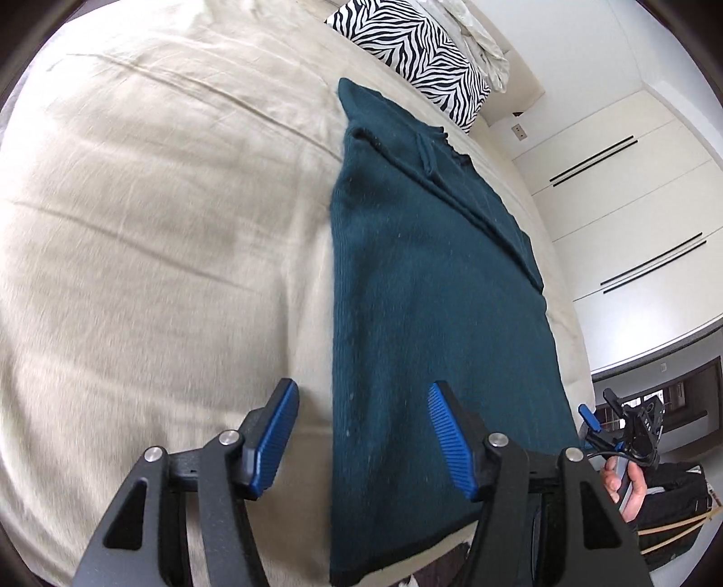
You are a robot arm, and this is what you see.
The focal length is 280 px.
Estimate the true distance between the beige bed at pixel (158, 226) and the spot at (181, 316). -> 4.3 cm
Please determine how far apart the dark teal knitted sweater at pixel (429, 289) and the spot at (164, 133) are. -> 20.7 cm
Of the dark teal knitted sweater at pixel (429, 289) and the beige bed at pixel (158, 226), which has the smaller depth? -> the beige bed
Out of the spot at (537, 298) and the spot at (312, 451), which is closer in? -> the spot at (312, 451)
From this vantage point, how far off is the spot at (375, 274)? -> 16.7 cm
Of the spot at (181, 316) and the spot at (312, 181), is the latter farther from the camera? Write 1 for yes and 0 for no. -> 1
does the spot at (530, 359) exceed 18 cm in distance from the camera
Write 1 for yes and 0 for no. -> 1
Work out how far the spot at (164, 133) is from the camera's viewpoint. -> 10.1 cm
